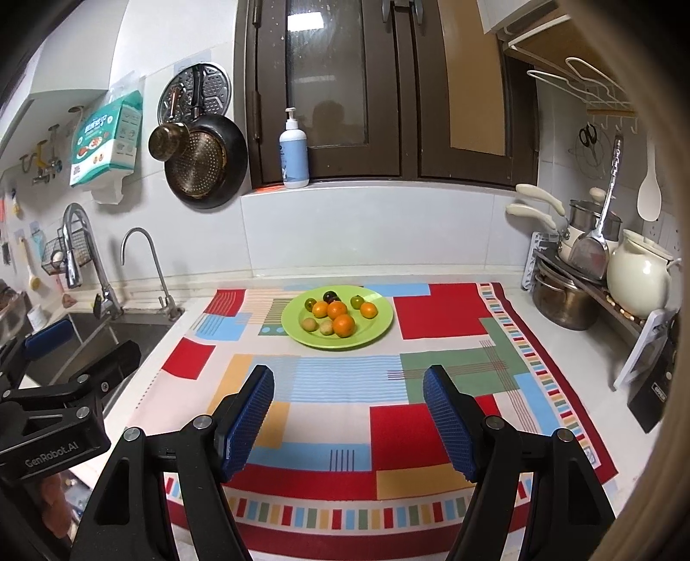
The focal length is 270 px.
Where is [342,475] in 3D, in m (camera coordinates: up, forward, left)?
(-0.204, 0.254, 0.008)

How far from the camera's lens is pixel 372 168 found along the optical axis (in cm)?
56.9

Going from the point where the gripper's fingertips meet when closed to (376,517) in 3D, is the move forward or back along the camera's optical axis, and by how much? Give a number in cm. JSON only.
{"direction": "forward", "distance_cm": 7.5}

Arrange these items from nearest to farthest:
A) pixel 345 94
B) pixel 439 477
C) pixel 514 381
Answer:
1. pixel 439 477
2. pixel 514 381
3. pixel 345 94

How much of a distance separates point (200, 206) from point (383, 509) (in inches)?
26.02

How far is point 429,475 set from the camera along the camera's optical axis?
0.245m

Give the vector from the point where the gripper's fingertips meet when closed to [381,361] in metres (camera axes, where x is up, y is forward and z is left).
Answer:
(-0.070, 0.293, -0.052)

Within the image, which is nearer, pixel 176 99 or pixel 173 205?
pixel 176 99

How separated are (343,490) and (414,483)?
8.0 centimetres

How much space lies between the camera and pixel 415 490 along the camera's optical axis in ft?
0.753

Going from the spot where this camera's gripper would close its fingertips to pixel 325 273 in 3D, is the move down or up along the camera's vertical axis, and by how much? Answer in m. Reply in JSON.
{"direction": "up", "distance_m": 0.090}

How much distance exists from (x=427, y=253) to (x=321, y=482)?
1.707ft

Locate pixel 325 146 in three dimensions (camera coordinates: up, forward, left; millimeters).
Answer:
(348, 547, 56)

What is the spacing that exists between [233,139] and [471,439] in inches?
23.45

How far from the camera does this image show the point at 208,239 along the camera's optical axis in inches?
23.05

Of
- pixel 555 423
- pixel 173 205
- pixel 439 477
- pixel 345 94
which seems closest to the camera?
pixel 439 477

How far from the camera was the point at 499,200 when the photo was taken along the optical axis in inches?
20.74

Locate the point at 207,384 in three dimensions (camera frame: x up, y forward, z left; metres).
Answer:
(-0.145, 0.376, 0.233)

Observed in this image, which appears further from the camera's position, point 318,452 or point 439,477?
point 318,452

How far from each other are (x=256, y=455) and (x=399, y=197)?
1.769ft

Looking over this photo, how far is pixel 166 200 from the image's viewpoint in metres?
0.525

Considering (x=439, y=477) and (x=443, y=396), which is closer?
(x=443, y=396)

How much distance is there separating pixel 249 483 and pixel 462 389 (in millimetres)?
321

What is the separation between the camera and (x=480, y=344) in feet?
1.457

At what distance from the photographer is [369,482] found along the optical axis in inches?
9.65

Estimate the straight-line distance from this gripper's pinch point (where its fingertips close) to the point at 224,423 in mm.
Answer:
72

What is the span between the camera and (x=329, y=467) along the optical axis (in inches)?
10.38
